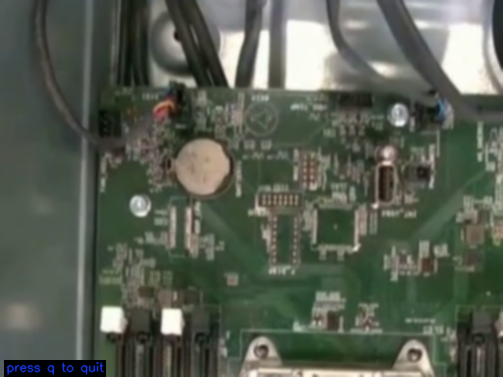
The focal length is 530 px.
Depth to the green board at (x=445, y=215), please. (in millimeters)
187 mm
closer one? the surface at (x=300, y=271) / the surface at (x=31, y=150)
The surface at (x=31, y=150)
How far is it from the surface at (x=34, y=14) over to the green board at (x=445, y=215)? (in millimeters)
149 mm
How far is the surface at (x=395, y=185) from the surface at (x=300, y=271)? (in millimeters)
46 mm
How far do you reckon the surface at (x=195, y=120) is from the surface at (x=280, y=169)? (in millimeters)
36 mm
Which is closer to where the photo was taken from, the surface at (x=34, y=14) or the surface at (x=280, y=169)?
The surface at (x=34, y=14)
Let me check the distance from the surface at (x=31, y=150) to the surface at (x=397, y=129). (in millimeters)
122 mm
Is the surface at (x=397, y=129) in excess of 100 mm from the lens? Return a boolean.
True
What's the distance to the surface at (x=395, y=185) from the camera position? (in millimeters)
177 mm
